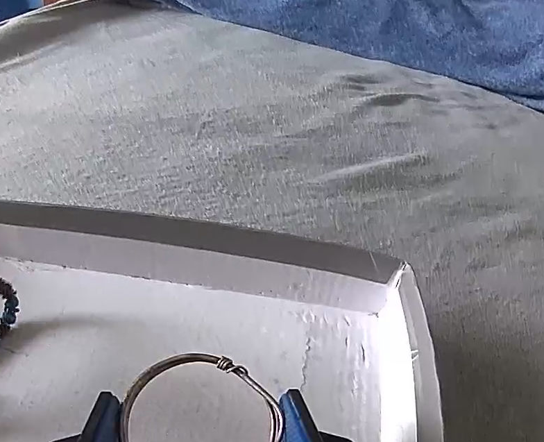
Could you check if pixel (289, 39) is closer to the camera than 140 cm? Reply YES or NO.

YES

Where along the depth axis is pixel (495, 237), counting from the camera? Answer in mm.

281 mm

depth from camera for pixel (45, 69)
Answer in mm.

467 mm

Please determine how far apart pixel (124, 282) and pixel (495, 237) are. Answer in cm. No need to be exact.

25 cm

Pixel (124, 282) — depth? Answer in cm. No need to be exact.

19 cm

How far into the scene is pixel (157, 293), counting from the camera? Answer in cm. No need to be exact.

19 cm

